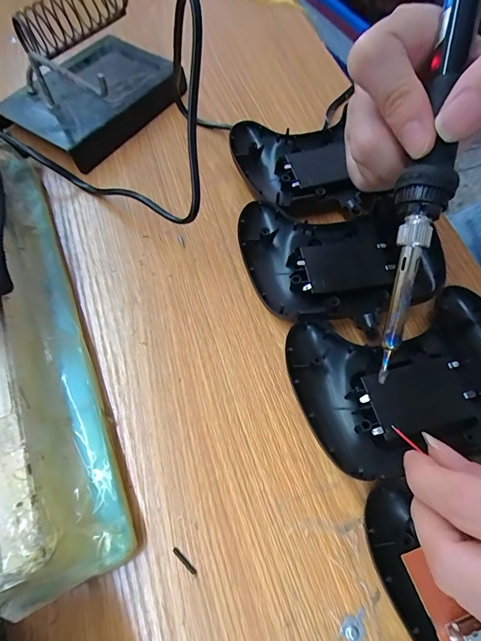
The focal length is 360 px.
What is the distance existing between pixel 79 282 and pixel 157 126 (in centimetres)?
15.8

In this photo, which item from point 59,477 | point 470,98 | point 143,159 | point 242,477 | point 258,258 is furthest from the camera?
point 143,159

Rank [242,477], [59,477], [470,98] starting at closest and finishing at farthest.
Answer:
[470,98], [59,477], [242,477]

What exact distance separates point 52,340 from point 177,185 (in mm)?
147

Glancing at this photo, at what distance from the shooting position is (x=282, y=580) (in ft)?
0.512

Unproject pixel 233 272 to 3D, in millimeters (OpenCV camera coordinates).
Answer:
(-4, -31, 239)

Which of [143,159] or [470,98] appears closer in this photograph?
[470,98]

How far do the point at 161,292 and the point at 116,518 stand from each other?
0.429ft

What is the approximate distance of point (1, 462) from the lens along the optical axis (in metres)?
0.145

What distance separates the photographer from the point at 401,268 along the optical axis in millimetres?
150

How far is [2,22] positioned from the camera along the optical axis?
45.1 centimetres

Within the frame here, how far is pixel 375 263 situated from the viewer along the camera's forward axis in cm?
22.7

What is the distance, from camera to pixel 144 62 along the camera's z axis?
0.317m

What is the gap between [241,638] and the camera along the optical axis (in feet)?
0.481

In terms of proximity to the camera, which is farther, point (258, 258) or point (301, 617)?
point (258, 258)

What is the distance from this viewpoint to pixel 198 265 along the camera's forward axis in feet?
0.794

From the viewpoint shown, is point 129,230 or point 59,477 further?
point 129,230

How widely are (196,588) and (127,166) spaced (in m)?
0.277

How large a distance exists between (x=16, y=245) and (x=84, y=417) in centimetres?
11.9

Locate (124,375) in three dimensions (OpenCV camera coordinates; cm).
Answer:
(-6.6, 3.2, 20.5)

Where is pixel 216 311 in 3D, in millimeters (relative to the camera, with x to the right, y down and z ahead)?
(-15, -5, 225)

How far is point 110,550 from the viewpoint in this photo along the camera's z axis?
0.149 metres

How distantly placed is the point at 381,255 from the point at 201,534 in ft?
0.626
